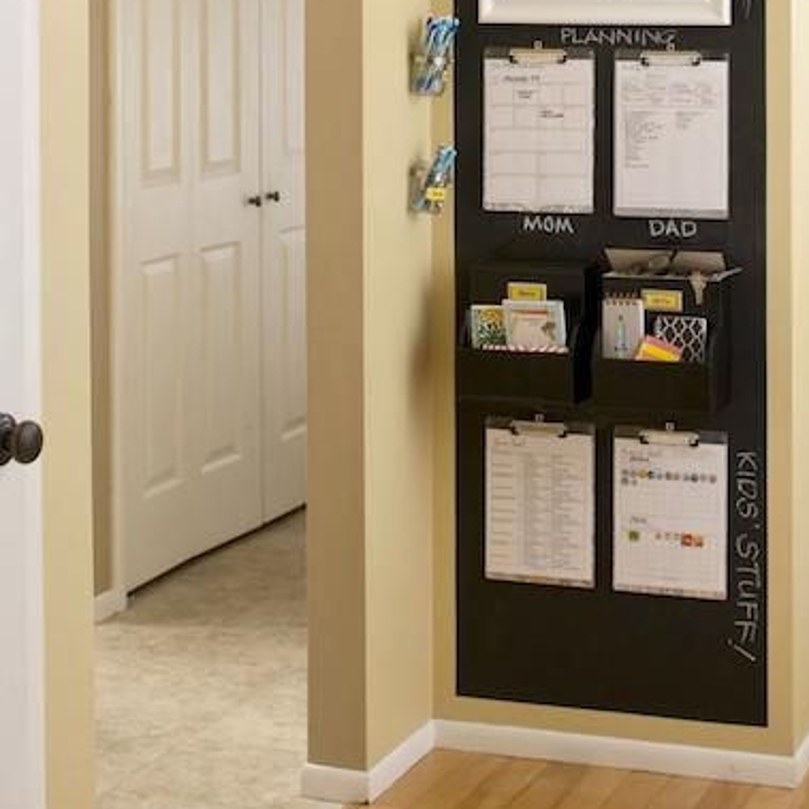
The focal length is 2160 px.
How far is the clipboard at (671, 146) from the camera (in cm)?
410.2
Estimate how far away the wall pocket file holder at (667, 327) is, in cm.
399.6
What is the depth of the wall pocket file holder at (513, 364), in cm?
407.4
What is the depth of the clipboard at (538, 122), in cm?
417.6
